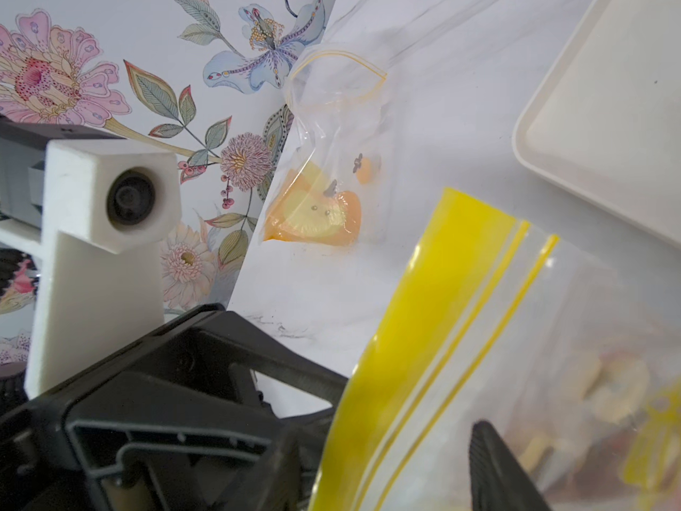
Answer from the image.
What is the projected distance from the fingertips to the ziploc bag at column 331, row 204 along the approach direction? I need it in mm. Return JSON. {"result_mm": 308}
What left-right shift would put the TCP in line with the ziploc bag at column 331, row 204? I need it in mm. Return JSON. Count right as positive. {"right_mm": -54}
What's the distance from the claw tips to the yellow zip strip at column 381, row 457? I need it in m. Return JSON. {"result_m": 0.001}
